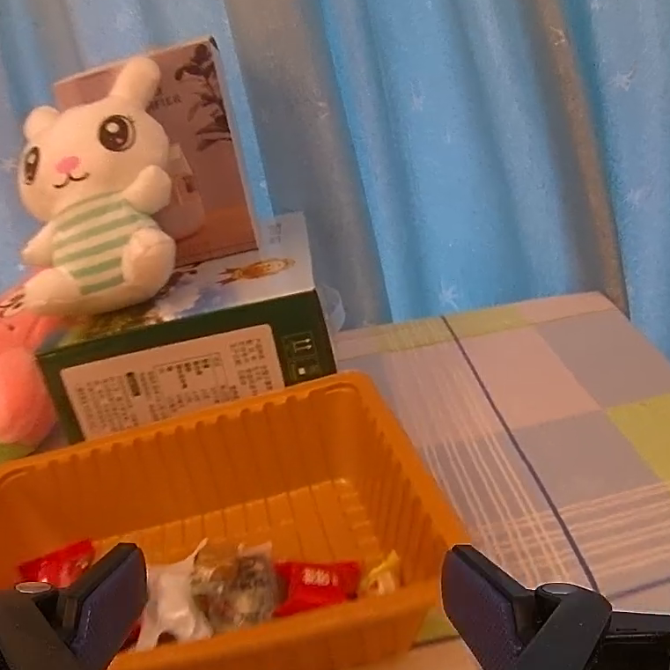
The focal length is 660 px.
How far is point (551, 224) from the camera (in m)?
0.664
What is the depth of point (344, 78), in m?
0.627
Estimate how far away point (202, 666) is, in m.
0.272
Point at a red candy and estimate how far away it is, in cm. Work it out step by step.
Location: (312, 586)
Edges: (284, 589), (357, 589)
Size in pixels = 357 − 284 = 73 px
Physical size ≈ 3.9 cm
Distance from the camera = focal length × physical size ÷ size in pixels = 660 × 3.9 ÷ 73 = 35.3 cm
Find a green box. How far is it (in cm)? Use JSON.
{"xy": [234, 327], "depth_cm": 43.5}
